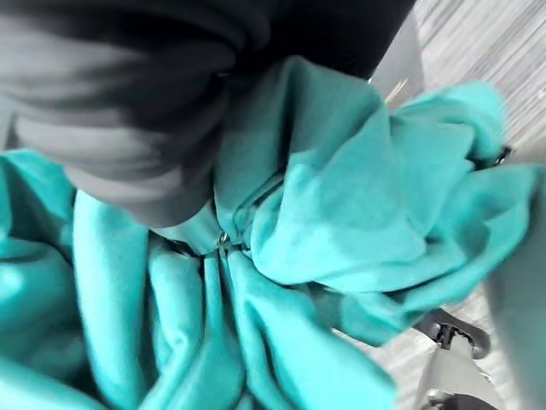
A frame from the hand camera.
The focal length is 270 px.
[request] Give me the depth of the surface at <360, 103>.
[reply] It's roughly 7.4 cm from the lens.
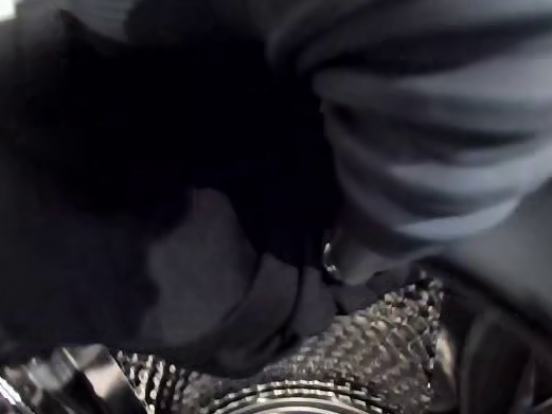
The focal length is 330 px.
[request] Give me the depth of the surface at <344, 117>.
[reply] It's roughly 7.0 cm from the lens.
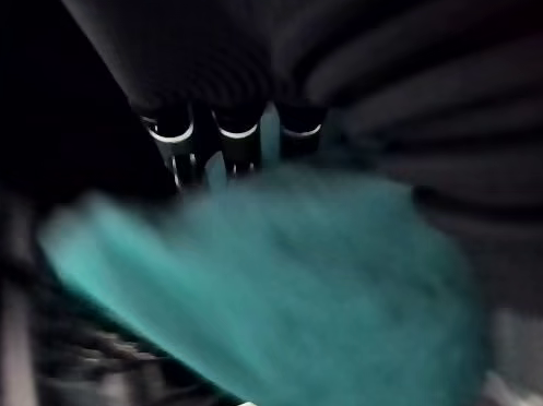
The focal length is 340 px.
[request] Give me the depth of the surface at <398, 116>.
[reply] It's roughly 6.4 cm from the lens.
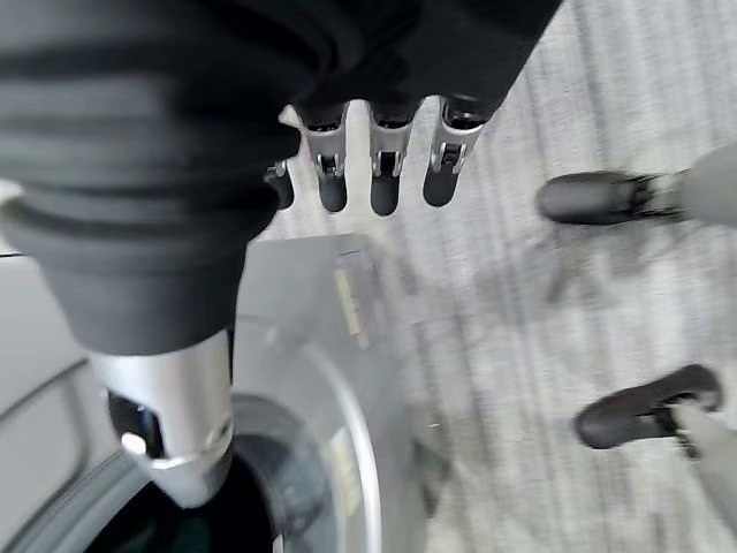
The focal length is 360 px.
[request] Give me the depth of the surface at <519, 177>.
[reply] It's roughly 51.0 cm from the lens.
